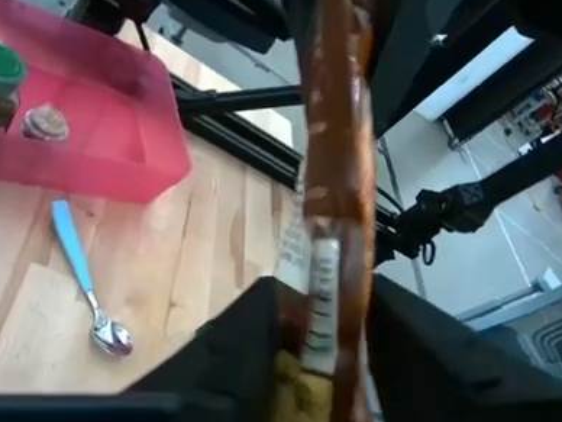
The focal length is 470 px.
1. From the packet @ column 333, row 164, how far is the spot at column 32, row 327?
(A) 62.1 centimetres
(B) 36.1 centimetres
(B)
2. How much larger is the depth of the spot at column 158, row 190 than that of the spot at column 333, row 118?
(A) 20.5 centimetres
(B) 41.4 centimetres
(B)
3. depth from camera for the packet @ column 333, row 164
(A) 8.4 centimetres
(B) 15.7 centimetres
(A)
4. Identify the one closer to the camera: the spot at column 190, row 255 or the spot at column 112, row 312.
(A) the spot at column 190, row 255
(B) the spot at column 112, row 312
(B)
